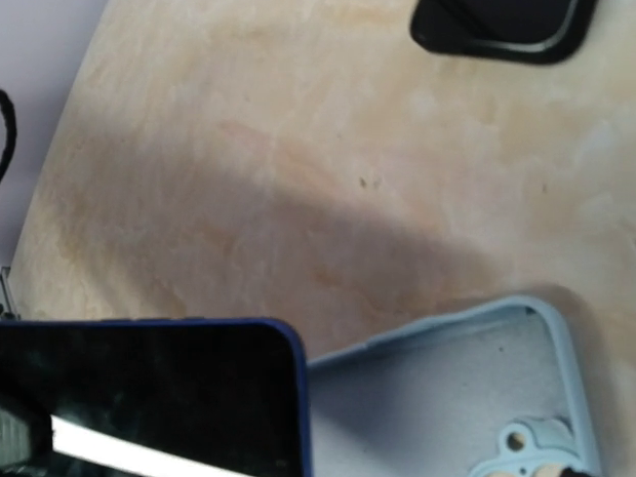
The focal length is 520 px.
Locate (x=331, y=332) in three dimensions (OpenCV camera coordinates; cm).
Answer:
(0.6, 4.0, 21.9)

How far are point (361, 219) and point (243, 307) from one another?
8.3cm

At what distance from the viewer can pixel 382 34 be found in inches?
9.39

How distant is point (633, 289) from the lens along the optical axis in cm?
13.9

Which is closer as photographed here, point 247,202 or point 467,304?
point 467,304

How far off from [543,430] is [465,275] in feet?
0.193

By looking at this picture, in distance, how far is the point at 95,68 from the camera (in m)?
0.566

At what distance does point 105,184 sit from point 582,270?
40.4cm

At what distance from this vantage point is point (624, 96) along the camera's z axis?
152 mm

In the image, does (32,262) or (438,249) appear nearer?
(438,249)

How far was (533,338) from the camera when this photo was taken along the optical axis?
0.157 metres

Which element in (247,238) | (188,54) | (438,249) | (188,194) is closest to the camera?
(438,249)

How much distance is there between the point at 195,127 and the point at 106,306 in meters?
0.157

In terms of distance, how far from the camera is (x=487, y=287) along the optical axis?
0.568ft

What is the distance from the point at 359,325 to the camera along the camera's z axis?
0.209m

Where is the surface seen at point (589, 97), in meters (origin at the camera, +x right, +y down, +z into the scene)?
(0.091, -0.047, 0.161)

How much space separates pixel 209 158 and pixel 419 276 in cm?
17.9

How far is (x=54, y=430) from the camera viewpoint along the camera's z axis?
0.161 meters

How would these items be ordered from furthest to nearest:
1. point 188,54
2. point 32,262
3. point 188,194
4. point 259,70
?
point 32,262, point 188,54, point 188,194, point 259,70

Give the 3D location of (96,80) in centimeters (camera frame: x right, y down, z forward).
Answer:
(-24.8, -17.7, 54.7)

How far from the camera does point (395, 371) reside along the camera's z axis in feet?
0.623

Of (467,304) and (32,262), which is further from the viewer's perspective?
(32,262)

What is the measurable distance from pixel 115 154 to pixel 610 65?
400 mm
